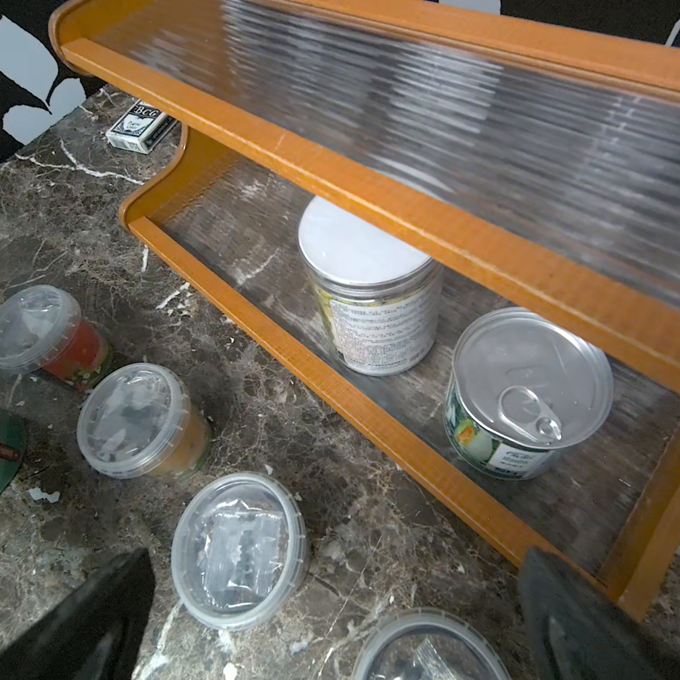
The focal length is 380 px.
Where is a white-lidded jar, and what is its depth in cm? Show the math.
Position in the image: (239, 558)
Edge pixels: (187, 506), (289, 596)
Size in pixels = sqrt((289 - 187)^2 + (596 - 506)^2) = 136 px
True size: about 7.0 cm
Depth = focal length * true size / size in pixels = 380 * 7.0 / 136 = 19.6 cm
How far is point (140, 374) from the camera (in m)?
0.256
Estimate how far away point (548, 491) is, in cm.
23.8
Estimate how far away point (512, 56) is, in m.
0.188
